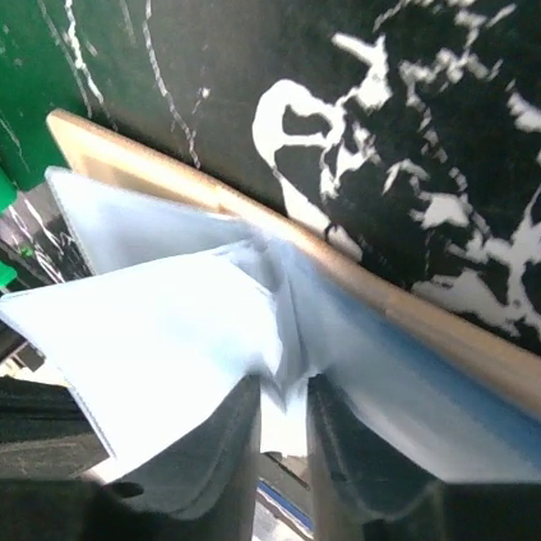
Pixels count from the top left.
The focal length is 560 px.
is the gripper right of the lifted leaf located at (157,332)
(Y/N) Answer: Y
